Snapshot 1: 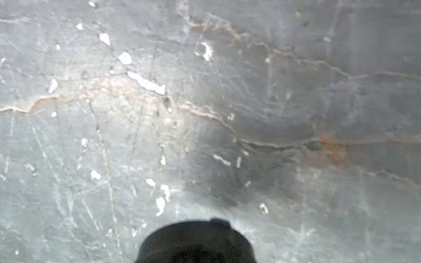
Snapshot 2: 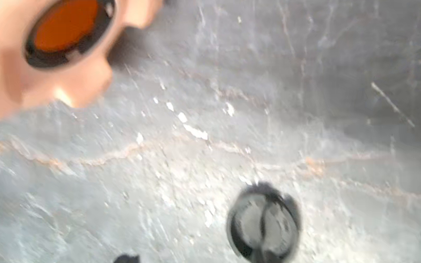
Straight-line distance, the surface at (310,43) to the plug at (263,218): 8.6 cm.
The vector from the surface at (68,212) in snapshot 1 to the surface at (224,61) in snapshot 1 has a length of 8.6 cm.
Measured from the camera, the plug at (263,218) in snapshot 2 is 19.1 cm away.
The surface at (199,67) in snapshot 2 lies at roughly 18.7 cm from the camera.
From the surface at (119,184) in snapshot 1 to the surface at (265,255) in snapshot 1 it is 5.8 cm.
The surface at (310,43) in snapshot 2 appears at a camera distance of 16.6 cm.
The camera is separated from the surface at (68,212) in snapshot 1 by 14.4 cm.
